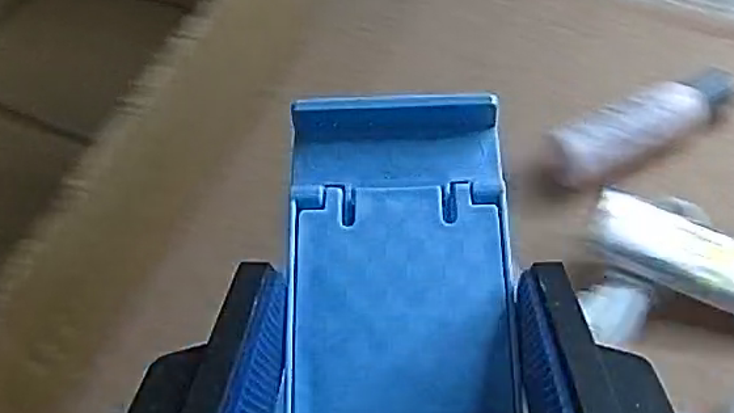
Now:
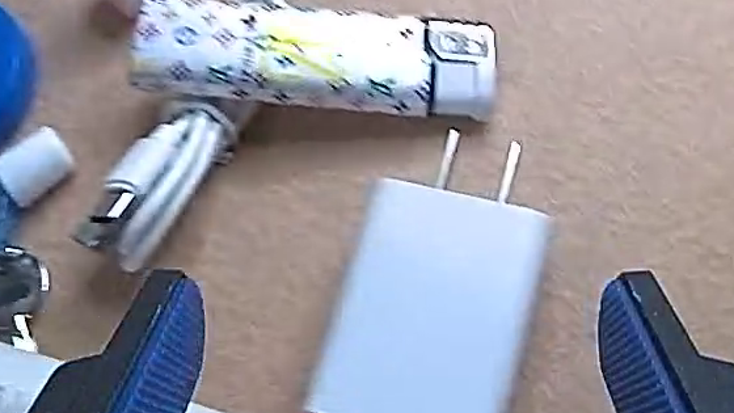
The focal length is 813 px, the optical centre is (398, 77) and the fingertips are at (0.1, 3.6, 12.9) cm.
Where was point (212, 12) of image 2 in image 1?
[657, 214]
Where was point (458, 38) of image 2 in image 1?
out of view
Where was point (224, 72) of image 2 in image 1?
[656, 262]
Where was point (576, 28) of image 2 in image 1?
out of view
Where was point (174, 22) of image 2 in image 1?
[626, 212]
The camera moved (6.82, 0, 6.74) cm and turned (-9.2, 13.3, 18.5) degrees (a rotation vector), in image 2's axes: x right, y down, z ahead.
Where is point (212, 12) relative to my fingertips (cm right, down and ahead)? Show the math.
In image 1: (657, 214)
Lens distortion: too large to triangulate
Depth by eye ≈ 17.9 cm
Right of the camera = (x - centre x) * depth / focal length = (212 - 398) * 17.9 / 813 = -4.1 cm
Down from the camera = (y - centre y) * depth / focal length = (12 - 77) * 17.9 / 813 = -1.4 cm
Offset = (right, down, depth) - fingertips = (-4.1, -1.4, 17.9) - (0.1, 3.6, 12.9) = (-4.2, -5.0, 5.0) cm
Is that point where the fingertips would close? no
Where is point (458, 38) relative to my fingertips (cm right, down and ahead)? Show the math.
In image 1: out of view, so can't triangulate
Depth by eye ≈ 17.9 cm
Right of the camera = (x - centre x) * depth / focal length = (458 - 398) * 17.9 / 813 = 1.3 cm
Down from the camera = (y - centre y) * depth / focal length = (38 - 77) * 17.9 / 813 = -0.9 cm
Offset = (right, down, depth) - fingertips = (1.3, -0.9, 17.9) - (0.1, 3.6, 12.9) = (1.2, -4.5, 5.0) cm
Is that point where the fingertips would close? no
